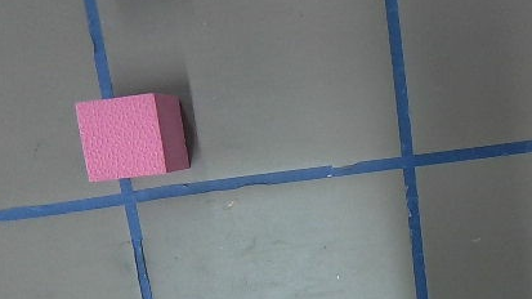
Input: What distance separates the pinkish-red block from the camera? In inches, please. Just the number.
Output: 17
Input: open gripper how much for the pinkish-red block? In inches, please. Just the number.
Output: 3
